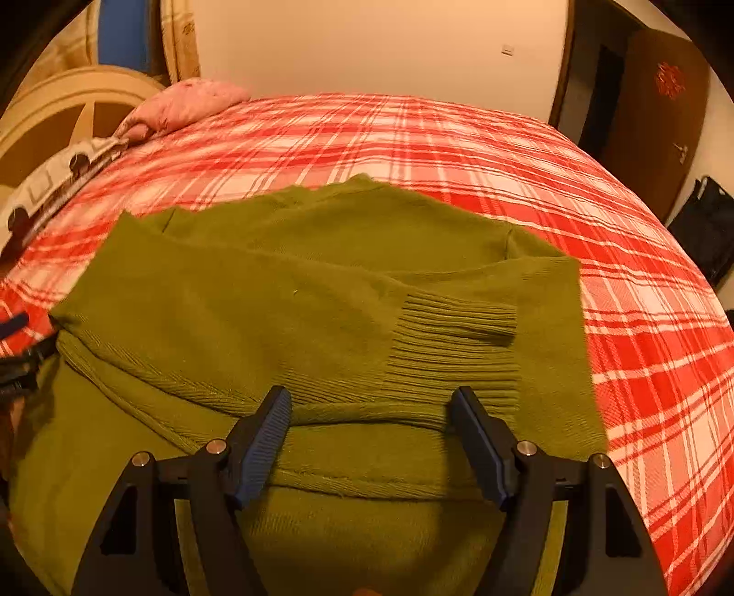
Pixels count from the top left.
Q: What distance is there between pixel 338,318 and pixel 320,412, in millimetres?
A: About 51 mm, straight-line.
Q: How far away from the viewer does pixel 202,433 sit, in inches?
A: I'd say 4.2 in.
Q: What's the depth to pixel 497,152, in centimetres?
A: The depth is 38.5 cm.
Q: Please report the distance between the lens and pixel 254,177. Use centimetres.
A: The depth is 30.1 cm.
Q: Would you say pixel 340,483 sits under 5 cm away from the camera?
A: No
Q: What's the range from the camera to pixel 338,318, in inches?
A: Pixel 338,318 sits about 5.8 in away.
